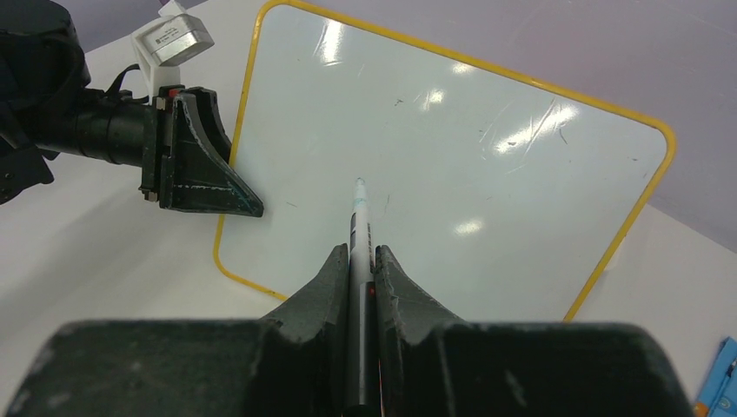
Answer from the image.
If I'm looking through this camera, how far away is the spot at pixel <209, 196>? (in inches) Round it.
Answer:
13 inches
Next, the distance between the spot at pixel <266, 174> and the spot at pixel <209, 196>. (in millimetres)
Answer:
59 millimetres
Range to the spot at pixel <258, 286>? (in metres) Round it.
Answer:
0.41 metres
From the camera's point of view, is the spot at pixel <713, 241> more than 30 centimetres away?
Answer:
Yes
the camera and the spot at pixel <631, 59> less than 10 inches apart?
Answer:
No
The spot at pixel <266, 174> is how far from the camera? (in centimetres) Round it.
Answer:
37 centimetres
